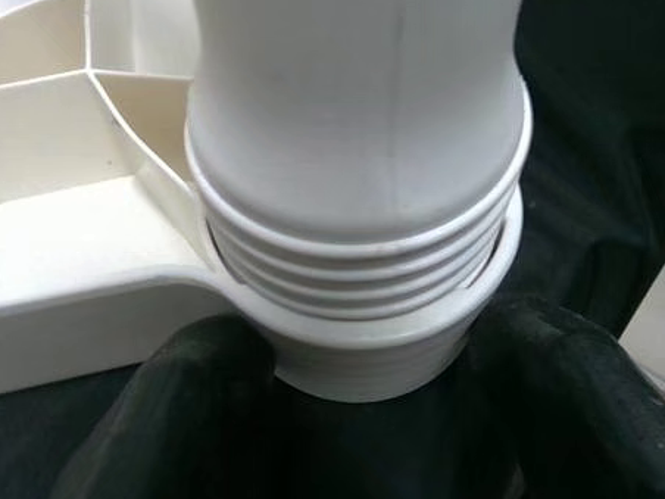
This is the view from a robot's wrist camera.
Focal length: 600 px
1. Looking at this photo, what's the depth of the surface at [573, 371]? (in m)
0.070
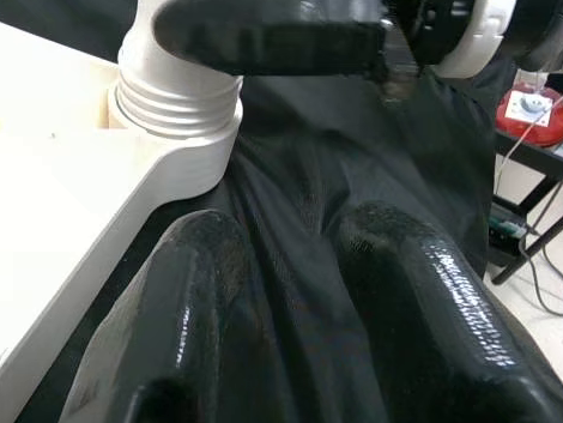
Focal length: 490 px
2. Looking at this photo, what's the depth of the surface at [122, 328]? (in m)
0.062
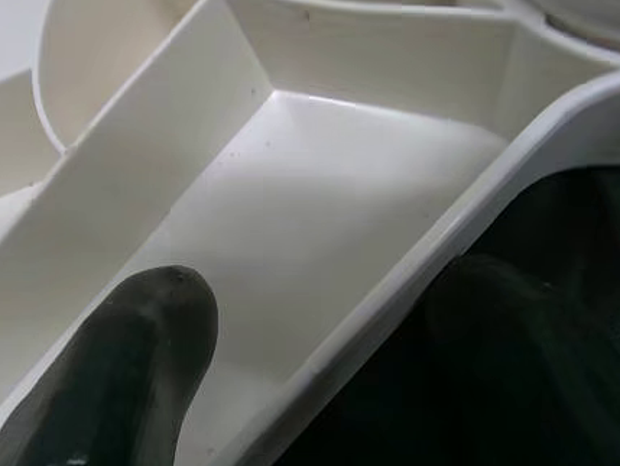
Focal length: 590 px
3. Looking at this photo, what's the depth of the surface at [151, 333]? (in m)
0.070
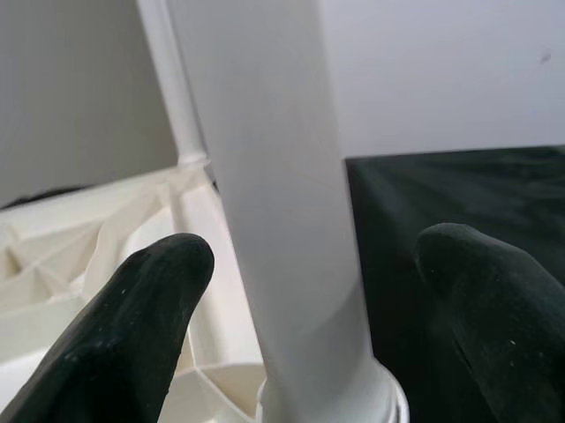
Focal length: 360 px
4. Looking at this photo, what's the depth of the surface at [502, 266]? (in m)
0.069
